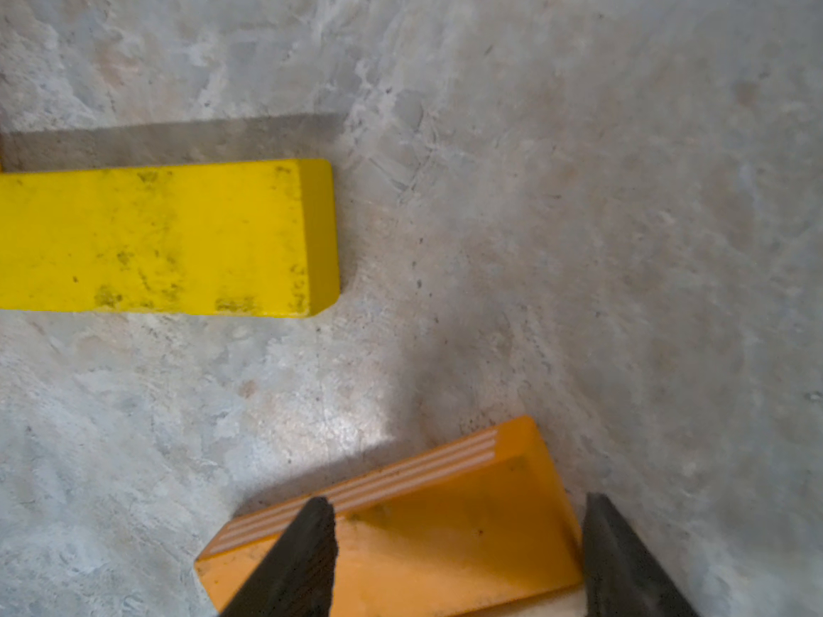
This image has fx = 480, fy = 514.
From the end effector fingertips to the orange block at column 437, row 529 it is 0.6 centimeters.
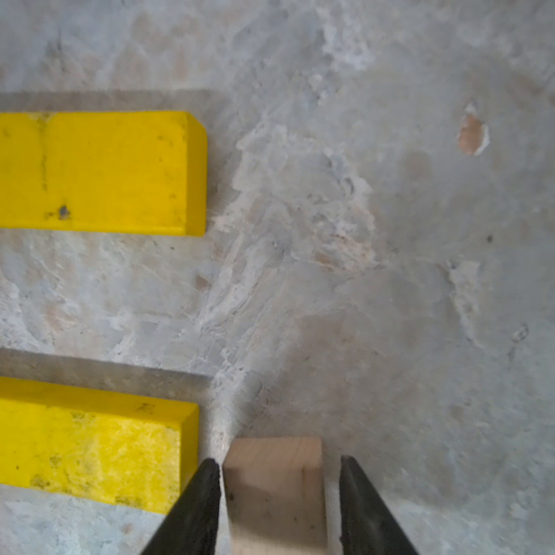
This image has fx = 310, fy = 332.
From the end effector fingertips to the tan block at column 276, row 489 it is 0.9 centimeters.
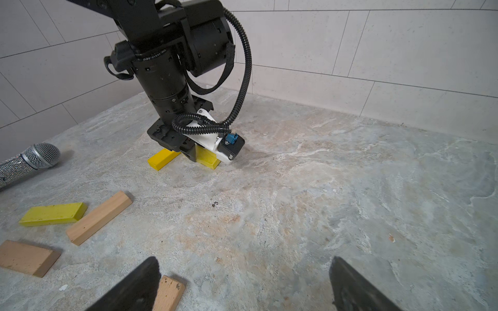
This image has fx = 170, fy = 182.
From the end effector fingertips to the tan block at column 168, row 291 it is 16.6 centimeters.
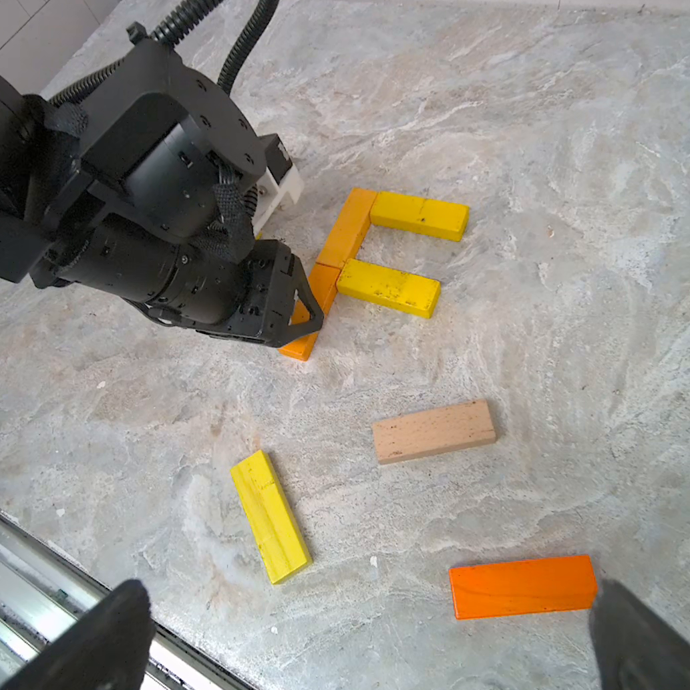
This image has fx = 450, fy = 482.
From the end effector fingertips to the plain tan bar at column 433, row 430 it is 25.1 centimeters.
